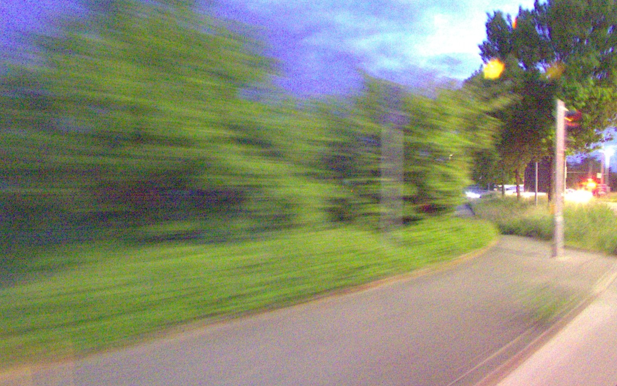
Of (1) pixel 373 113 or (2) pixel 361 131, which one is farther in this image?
(1) pixel 373 113

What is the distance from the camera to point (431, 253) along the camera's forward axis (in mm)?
7467

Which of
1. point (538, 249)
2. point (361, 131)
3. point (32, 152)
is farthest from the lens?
point (538, 249)

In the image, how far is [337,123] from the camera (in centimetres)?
754

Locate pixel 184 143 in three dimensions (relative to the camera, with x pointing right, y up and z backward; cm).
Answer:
(-142, 55, -468)

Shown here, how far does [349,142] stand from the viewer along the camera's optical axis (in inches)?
305

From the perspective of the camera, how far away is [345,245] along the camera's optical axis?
5760mm

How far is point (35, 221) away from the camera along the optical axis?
15.7ft

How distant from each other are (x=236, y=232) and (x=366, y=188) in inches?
140

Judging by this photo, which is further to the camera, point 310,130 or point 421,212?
point 421,212

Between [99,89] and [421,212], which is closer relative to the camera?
[99,89]

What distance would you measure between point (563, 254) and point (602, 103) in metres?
10.9

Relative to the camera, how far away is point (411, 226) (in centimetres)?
925

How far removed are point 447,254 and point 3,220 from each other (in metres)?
7.49

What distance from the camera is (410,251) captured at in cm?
698

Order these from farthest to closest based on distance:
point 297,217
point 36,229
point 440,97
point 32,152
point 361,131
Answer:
point 440,97
point 361,131
point 297,217
point 36,229
point 32,152

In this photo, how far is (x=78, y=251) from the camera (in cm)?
439

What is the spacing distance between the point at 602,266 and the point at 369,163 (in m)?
4.85

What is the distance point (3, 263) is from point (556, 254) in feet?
32.6

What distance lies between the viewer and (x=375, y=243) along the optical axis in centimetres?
657

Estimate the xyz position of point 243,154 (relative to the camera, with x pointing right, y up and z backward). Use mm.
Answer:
(-849, 487, -5336)

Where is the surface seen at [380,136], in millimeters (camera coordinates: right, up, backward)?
(1320, 1001, -7726)

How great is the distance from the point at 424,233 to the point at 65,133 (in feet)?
20.3
